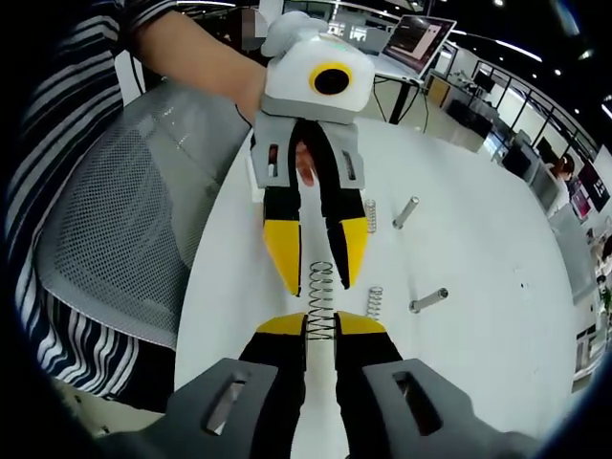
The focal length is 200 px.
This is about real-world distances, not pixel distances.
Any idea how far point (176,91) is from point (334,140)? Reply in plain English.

The distance is about 284 mm.

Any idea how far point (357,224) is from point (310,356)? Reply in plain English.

The distance is about 137 mm.

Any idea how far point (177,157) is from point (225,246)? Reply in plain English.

The distance is about 163 mm.

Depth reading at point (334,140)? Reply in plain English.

Roughly 146 mm.

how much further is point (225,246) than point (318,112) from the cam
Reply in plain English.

Around 97 mm deeper.

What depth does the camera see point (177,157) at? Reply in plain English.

Maybe 244 mm.

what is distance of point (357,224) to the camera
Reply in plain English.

Approximately 139 mm.

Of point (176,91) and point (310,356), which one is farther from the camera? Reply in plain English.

Point (176,91), by depth.

